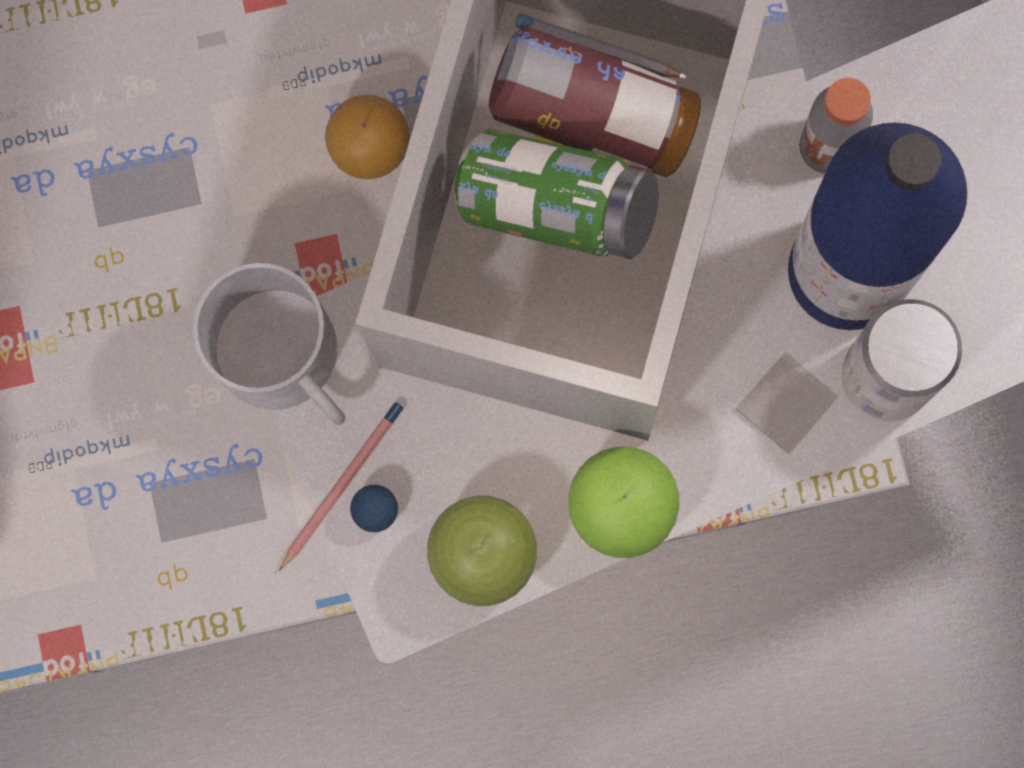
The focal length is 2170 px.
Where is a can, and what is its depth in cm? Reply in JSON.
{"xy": [901, 360], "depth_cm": 142.8}
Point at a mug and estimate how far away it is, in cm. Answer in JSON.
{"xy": [267, 338], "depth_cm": 156.4}
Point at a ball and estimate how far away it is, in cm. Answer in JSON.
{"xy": [374, 508], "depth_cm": 151.2}
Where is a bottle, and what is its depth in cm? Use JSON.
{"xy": [834, 121], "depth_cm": 146.9}
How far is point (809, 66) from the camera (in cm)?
229.7
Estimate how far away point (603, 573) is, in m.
2.221
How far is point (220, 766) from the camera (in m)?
2.202
